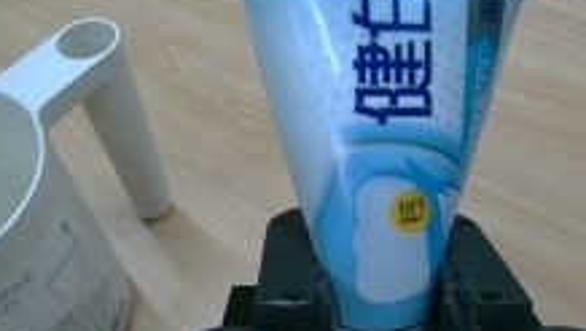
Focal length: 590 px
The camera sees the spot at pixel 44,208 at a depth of 17.0 cm.
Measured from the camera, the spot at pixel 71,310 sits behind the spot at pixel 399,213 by 11.7 cm.
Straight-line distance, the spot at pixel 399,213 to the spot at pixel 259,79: 25.5 cm.
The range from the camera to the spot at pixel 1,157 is 20.3 cm.
